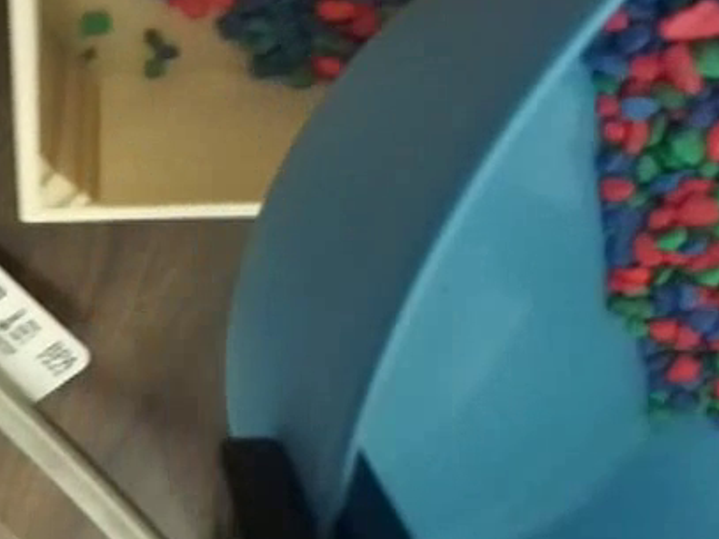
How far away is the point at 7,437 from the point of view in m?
0.43

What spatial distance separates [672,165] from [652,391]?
4.8cm

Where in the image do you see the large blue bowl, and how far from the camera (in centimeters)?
(516, 458), 25.2 centimeters

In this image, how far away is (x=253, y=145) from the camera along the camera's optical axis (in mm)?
330

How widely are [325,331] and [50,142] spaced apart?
157 millimetres

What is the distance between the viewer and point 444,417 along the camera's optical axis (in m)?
0.24

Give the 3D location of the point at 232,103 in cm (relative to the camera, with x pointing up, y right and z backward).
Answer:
(4.3, -3.3, -33.9)

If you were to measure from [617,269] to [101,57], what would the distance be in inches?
6.02

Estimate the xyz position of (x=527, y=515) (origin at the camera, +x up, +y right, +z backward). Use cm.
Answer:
(-4.7, 3.1, -25.6)

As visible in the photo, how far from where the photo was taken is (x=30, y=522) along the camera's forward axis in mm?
460

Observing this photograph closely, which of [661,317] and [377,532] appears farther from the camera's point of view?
[661,317]

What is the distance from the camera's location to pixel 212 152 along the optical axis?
1.067 ft

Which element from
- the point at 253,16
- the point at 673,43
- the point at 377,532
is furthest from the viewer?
the point at 253,16

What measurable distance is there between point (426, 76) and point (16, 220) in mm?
235

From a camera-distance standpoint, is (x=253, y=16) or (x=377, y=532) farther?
(x=253, y=16)

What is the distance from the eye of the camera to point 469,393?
242mm

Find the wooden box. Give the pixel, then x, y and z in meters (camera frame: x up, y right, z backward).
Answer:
(198, 158), at (0.028, -0.040, -0.323)

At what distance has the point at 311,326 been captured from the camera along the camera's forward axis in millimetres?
165

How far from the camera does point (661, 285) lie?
0.25 m
